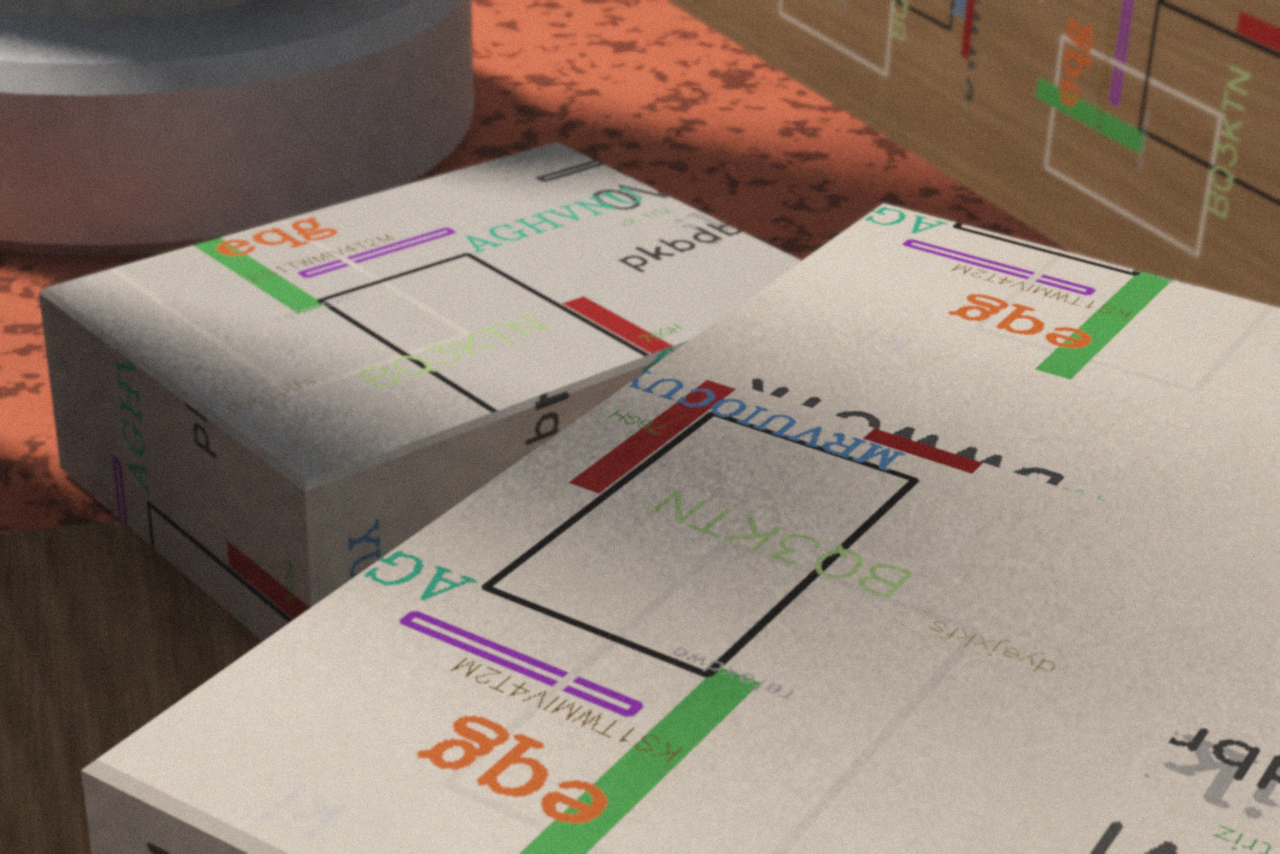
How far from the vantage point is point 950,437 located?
0.190 meters

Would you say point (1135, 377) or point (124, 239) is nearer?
point (1135, 377)

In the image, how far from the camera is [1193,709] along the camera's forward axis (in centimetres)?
15.6

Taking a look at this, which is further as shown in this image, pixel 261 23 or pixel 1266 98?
pixel 1266 98

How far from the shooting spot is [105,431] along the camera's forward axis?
0.290 metres

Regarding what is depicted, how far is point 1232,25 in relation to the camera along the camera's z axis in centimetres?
64.3

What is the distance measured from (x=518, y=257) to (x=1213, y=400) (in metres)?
0.131

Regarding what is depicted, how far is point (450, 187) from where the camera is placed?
327mm

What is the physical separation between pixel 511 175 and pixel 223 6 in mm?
82

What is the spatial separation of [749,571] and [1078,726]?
3.0cm

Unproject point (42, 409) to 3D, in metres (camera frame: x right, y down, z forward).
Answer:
(-0.090, -0.003, 0.324)

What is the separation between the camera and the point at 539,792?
14.6 cm

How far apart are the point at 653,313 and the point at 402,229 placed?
45 mm

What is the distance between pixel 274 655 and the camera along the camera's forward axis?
0.520ft

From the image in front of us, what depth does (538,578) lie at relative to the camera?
169mm

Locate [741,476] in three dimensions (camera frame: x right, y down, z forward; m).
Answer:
(0.009, 0.004, 0.183)

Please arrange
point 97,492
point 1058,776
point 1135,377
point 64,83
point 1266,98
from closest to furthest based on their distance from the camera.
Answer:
point 1058,776, point 1135,377, point 97,492, point 64,83, point 1266,98
